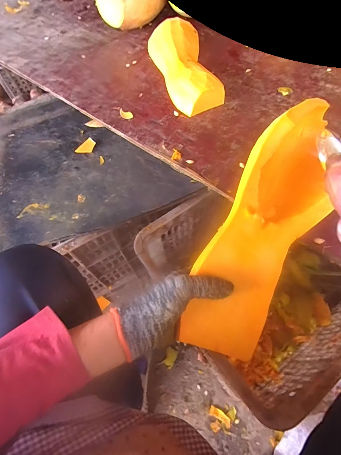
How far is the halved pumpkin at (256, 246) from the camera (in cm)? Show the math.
Opposite edges: (326, 101), (199, 347)
True size ≈ 35.1 cm
Size in the image = √((326 - 199)² + (347 - 101)²) = 277 px
Focal length ≈ 250 px
Distance = focal length × true size / size in the image = 250 × 35.1 / 277 = 31.7 cm
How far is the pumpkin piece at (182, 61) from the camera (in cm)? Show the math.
Opposite edges: (163, 21), (206, 111)
True size ≈ 21.8 cm
Size in the image = √((206 - 163)² + (111 - 21)²) = 100 px
Distance = focal length × true size / size in the image = 250 × 21.8 / 100 = 54.5 cm
